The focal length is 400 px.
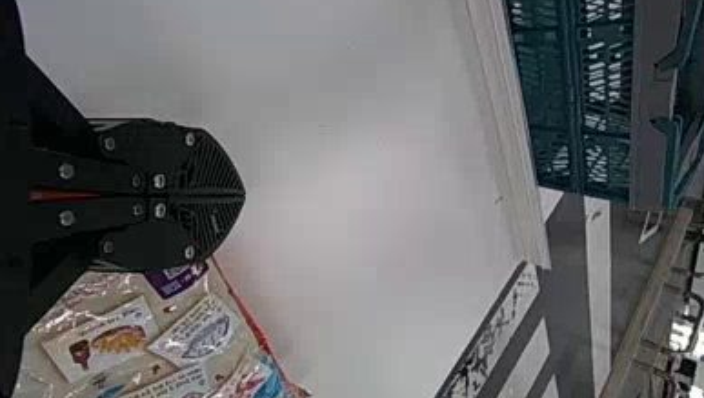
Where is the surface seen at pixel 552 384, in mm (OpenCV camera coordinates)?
(1837, 1705, 3584)

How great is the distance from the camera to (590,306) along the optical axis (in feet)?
12.80

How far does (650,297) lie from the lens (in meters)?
5.85

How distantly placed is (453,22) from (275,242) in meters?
0.25

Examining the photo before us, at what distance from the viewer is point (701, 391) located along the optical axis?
29.054 feet

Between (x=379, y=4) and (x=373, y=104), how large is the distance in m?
0.07

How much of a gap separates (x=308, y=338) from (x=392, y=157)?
165 millimetres

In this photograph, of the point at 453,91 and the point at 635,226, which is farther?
the point at 635,226

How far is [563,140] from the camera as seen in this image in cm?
43.6

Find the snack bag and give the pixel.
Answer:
(179,338)

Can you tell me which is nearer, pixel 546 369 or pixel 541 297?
pixel 541 297

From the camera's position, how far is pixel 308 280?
1.001 ft

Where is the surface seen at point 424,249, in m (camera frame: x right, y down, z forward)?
(0.074, 0.052, 0.401)

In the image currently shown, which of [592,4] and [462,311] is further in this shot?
[462,311]

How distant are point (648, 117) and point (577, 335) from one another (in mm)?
4207

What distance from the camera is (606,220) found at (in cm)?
364.3

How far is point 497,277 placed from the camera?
52.9 cm

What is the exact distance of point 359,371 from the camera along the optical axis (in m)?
0.37
